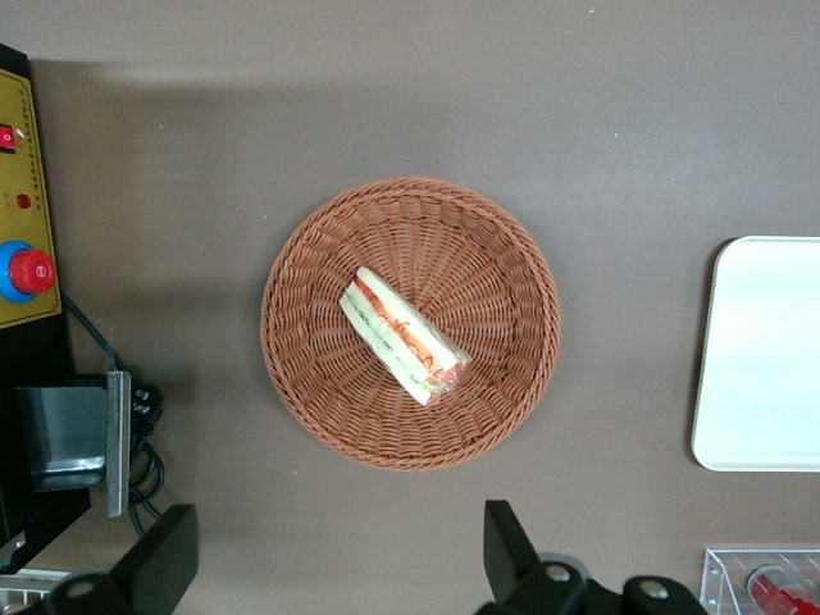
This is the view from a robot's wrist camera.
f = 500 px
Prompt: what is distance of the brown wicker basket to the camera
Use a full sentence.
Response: Relative to the camera, the brown wicker basket sits at a depth of 513 mm.

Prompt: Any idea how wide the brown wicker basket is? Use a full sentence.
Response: The breadth of the brown wicker basket is about 292 mm.

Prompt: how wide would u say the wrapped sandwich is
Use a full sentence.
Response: The span of the wrapped sandwich from edge to edge is 54 mm.

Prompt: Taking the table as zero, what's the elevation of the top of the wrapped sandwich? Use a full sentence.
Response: Measured up from the table, the highest point of the wrapped sandwich is at 126 mm.

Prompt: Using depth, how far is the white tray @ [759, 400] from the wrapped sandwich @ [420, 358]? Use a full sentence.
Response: The wrapped sandwich @ [420, 358] lies at a distance from the white tray @ [759, 400] of about 406 mm.

